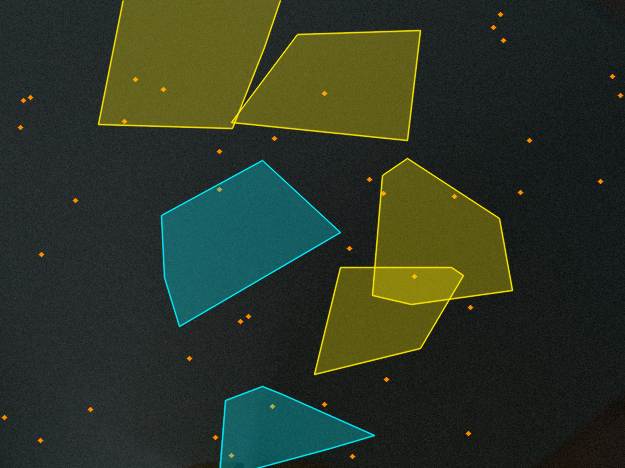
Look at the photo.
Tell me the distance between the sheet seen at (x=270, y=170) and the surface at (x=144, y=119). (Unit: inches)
0.7 inches.
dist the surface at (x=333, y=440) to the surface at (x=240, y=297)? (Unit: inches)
0.8 inches.
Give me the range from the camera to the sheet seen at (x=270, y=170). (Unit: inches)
3.2 inches.
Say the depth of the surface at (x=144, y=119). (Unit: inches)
3.4 inches.
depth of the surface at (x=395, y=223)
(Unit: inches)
3.1 inches.
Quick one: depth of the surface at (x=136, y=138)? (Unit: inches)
3.5 inches.
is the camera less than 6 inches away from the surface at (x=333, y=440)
Yes.
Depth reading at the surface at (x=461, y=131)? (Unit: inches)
2.9 inches.
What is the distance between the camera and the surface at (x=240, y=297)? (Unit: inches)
3.5 inches.
